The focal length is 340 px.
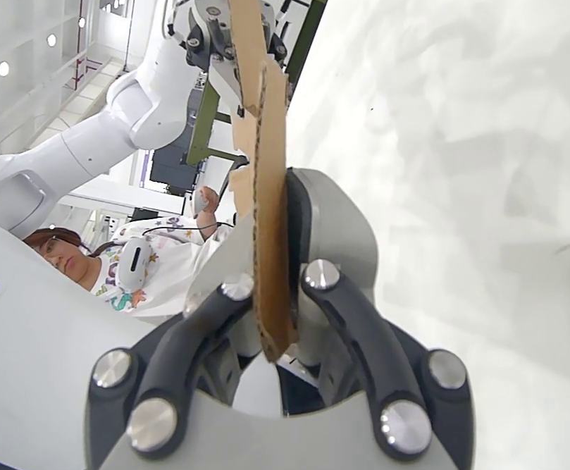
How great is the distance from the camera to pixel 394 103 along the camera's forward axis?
362 millimetres

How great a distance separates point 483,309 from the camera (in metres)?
0.24

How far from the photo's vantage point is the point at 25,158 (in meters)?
0.51

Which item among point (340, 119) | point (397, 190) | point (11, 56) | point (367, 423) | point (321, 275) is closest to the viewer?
point (367, 423)

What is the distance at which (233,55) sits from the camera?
252 millimetres

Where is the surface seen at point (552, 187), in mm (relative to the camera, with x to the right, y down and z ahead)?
(168, -29, 196)

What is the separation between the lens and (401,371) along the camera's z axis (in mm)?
67

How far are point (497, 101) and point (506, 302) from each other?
0.489 feet

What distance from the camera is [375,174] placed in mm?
390

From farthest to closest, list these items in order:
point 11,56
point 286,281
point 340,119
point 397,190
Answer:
point 11,56 > point 340,119 > point 397,190 > point 286,281

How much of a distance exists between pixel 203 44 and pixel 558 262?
29.8cm

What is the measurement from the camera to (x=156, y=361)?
7.2cm

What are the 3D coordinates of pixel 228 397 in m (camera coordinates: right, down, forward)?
(-0.014, 0.039, 0.086)

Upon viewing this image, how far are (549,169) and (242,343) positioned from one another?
0.22 m

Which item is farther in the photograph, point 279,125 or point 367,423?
point 279,125

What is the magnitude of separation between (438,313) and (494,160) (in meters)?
0.13

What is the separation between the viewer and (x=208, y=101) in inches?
42.67

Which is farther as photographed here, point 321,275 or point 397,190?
point 397,190

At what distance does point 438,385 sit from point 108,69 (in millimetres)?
7386

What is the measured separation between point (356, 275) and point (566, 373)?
173 mm

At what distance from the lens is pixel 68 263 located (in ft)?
3.24

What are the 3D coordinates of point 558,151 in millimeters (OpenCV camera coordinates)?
(172, -52, 192)

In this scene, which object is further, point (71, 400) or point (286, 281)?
point (71, 400)
